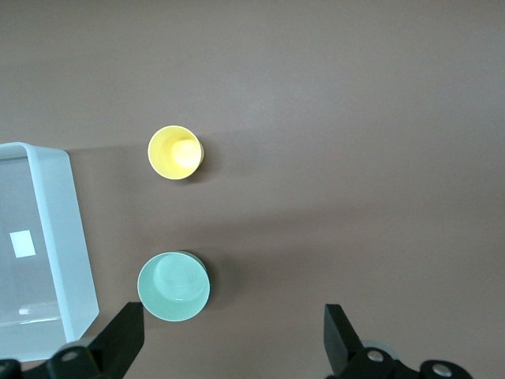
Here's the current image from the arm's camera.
Input: Rotating the image by a half turn, which half holds the cup, right or left?
Output: right
Input: To open up the sideways distance to the cup, should the arm shift right or left as seen by the wrist camera?
Output: right
